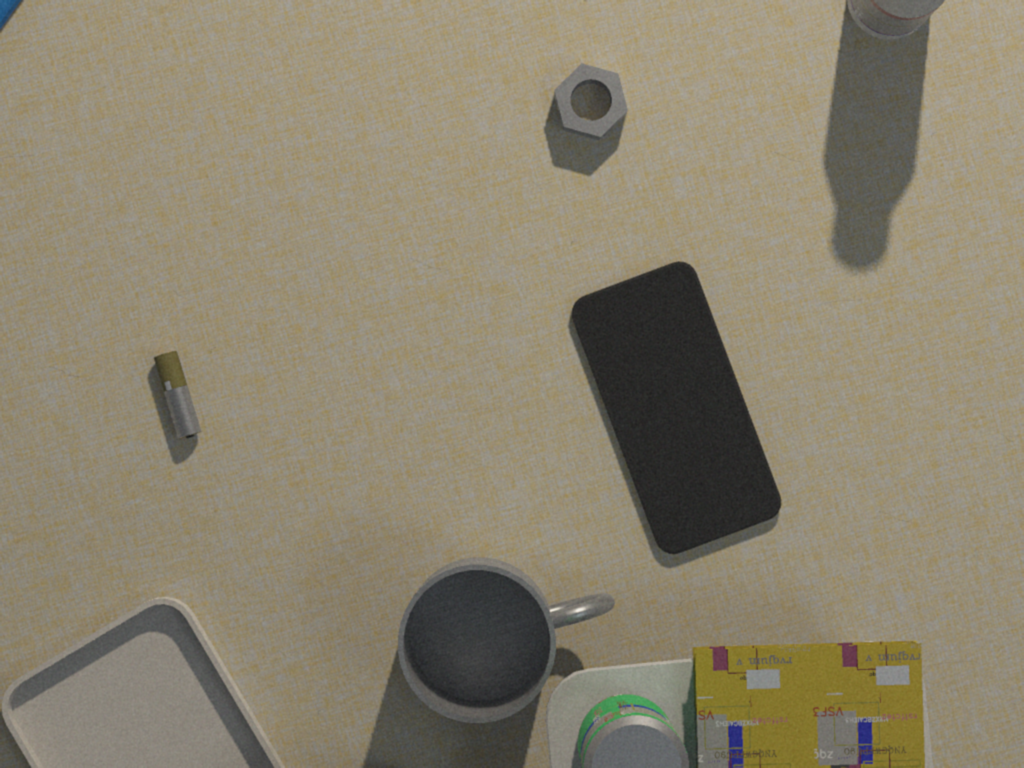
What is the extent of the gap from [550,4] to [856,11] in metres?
0.179

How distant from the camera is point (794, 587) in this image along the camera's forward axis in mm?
1630

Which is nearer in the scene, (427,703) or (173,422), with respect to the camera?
(427,703)

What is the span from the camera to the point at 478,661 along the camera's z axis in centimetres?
162.5

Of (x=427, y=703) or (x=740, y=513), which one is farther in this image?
(x=740, y=513)

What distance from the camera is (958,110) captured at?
5.372ft

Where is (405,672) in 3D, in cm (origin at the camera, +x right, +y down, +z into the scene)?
(-5.8, 15.8, 152.2)

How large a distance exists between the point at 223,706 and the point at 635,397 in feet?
0.988

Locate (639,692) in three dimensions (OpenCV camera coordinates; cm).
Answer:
(7.0, 16.9, 152.1)

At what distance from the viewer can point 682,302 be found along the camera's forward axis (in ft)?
5.336

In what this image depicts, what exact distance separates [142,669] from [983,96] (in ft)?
1.961

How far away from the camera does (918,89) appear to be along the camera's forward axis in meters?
1.638

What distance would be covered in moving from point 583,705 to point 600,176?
32.0 cm

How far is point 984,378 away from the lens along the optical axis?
1633 mm

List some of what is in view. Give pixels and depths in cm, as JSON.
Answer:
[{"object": "nut", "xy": [600, 80], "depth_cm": 161.7}, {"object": "battery", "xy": [177, 394], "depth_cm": 161.9}]

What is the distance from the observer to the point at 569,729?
1520 mm

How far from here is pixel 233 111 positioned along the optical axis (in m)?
1.638
